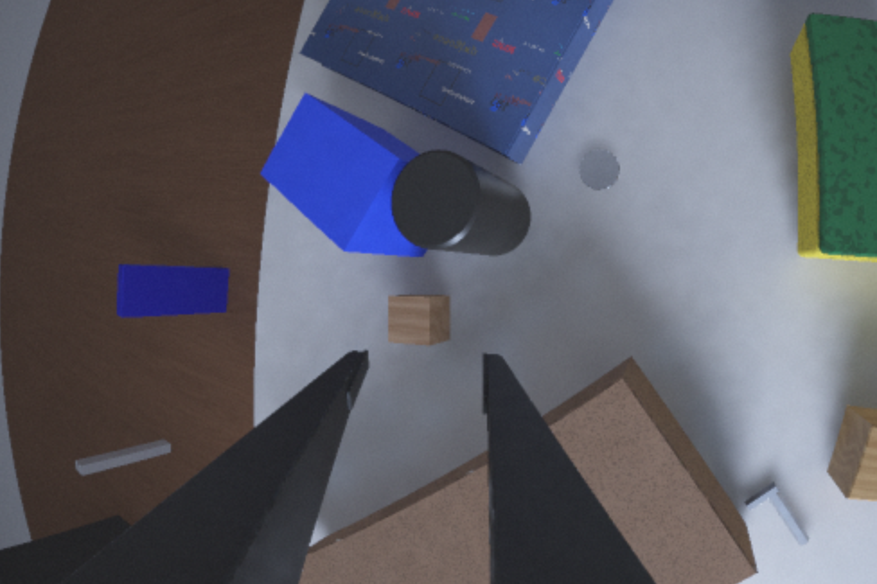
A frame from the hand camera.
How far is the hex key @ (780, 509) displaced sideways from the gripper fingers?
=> My estimate is 14.4 cm to the right.
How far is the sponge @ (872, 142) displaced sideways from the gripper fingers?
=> My estimate is 15.4 cm to the right.
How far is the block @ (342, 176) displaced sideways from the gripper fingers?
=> My estimate is 4.0 cm to the left.
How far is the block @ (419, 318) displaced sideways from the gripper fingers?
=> My estimate is 1.4 cm to the left.
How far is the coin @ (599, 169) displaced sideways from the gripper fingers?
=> My estimate is 6.5 cm to the right.
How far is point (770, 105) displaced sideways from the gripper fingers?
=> My estimate is 13.9 cm to the right.
